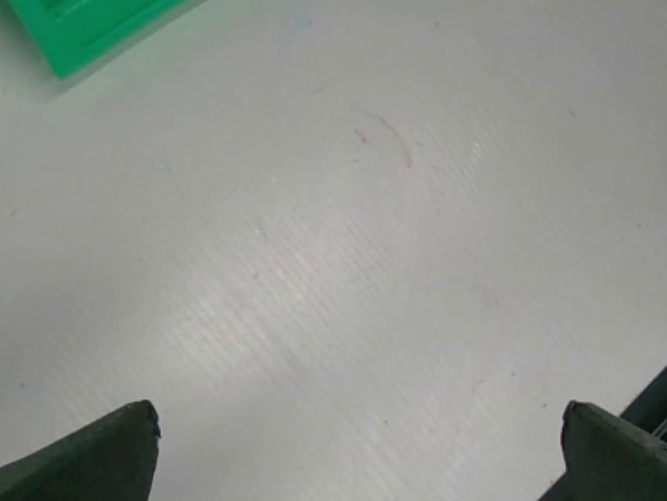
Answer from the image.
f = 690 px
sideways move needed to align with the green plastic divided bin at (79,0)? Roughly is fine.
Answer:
5 in left, approximately.
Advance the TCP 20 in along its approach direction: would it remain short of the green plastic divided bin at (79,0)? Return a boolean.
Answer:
false
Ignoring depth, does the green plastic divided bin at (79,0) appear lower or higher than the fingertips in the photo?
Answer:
In the photo, the green plastic divided bin at (79,0) appears higher than the fingertips.
